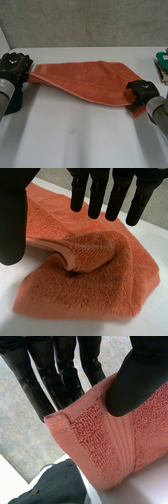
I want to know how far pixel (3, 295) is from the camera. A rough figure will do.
0.13 m.
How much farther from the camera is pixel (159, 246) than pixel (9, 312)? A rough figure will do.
0.25 m.
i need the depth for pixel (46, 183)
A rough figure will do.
0.66 m.
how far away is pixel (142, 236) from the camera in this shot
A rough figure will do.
0.40 m.
